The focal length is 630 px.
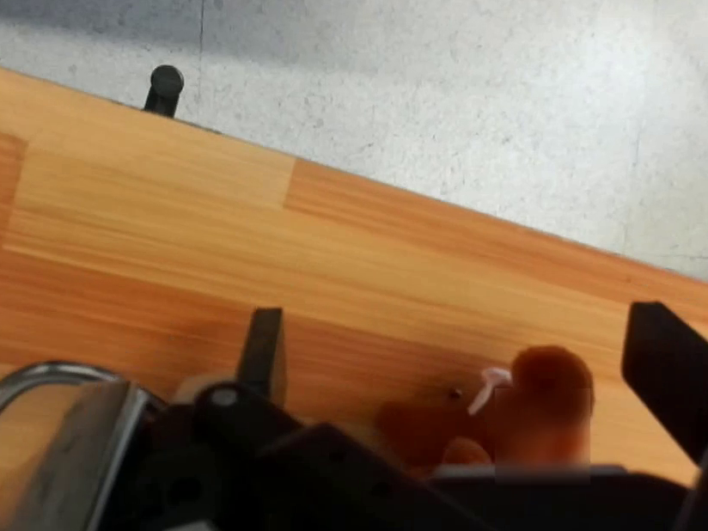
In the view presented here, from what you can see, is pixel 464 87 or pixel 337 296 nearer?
pixel 337 296

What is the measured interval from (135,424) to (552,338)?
15.2cm

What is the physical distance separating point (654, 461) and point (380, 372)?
0.116m

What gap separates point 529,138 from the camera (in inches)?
33.85

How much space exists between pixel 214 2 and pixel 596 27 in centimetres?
51.2

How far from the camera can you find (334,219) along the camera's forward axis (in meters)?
0.190

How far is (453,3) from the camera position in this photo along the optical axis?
803 mm

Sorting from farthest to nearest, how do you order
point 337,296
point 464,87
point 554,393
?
point 464,87
point 337,296
point 554,393

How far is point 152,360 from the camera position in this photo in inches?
7.20

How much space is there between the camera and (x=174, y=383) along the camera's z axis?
0.609 feet

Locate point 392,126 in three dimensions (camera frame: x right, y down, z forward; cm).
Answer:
(4.9, -17.8, 80.7)

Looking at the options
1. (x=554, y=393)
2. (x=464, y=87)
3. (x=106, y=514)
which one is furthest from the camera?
(x=464, y=87)

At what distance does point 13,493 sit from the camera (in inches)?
6.96

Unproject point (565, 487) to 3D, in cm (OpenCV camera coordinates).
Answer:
(3.1, 3.3, 9.2)

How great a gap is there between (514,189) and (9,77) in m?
0.769

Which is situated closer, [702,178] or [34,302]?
[34,302]

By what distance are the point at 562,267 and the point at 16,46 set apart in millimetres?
686

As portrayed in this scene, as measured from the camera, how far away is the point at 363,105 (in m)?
0.793

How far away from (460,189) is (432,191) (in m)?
0.041

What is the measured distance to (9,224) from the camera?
0.552ft

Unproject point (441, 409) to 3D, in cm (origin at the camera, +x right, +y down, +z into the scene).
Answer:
(2.8, 4.7, 20.5)

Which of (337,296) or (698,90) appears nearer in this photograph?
(337,296)

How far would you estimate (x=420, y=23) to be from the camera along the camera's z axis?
796mm
